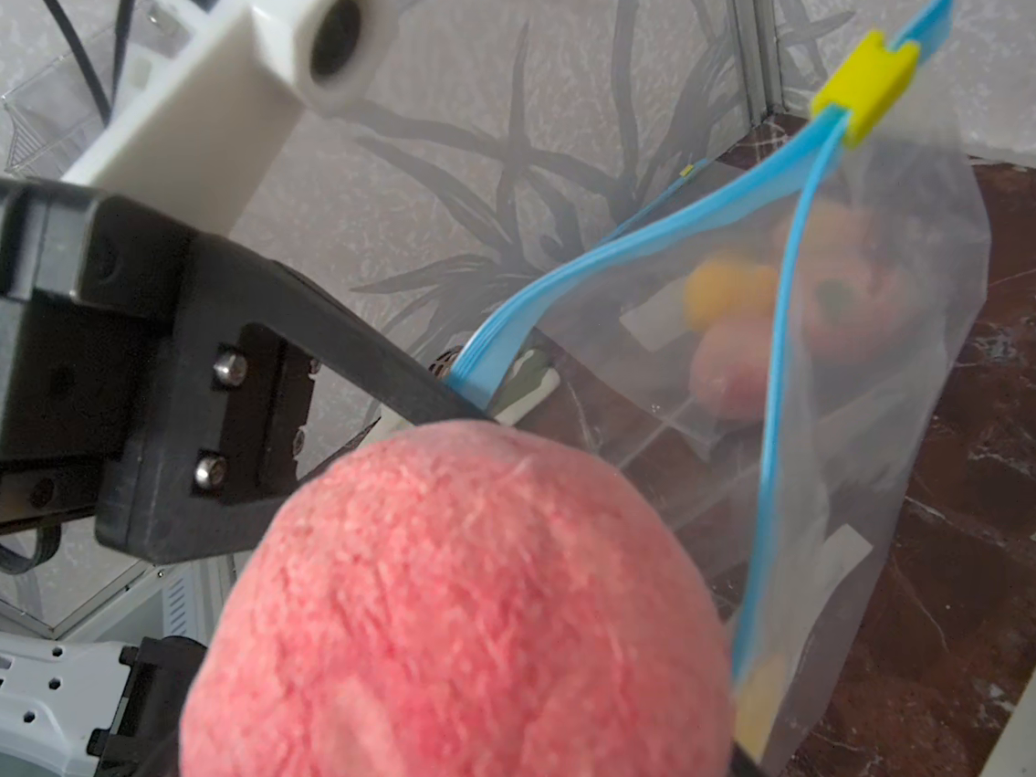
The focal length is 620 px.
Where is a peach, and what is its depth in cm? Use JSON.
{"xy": [461, 667], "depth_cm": 6.3}
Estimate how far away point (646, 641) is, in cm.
6.7
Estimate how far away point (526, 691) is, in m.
0.063
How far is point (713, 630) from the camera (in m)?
0.075
